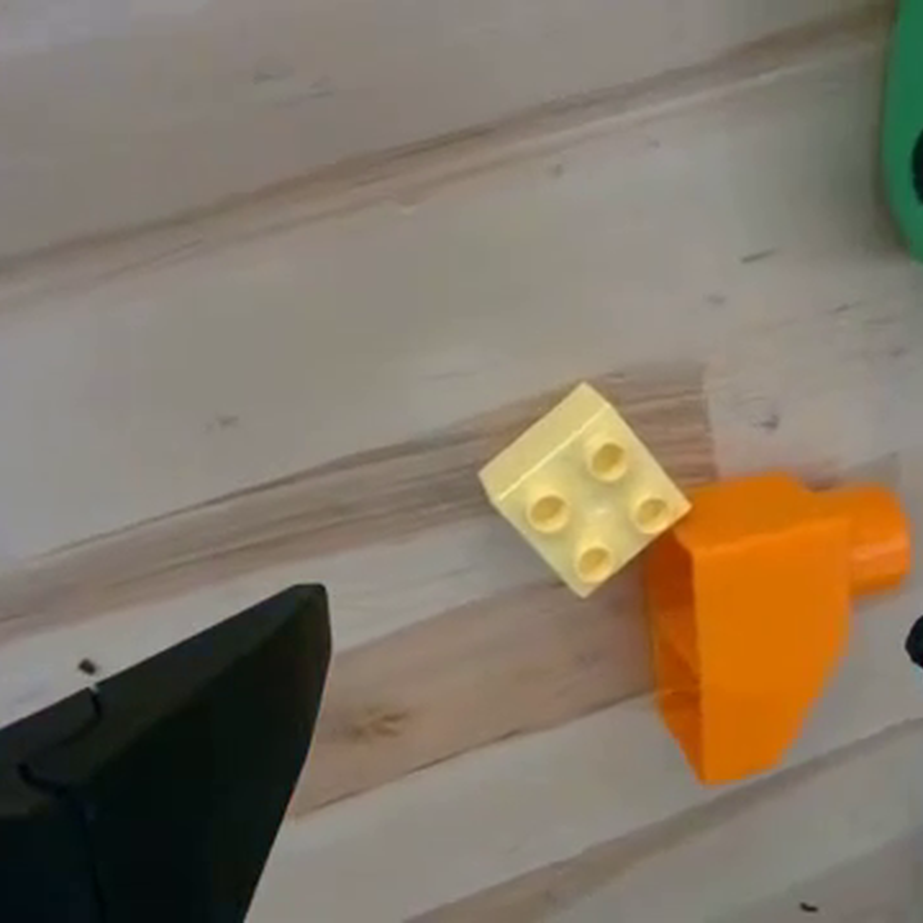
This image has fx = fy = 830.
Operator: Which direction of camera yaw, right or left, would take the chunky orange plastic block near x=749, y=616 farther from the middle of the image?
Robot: Left.
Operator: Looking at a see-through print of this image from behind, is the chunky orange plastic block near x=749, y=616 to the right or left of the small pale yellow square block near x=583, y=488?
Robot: Left.
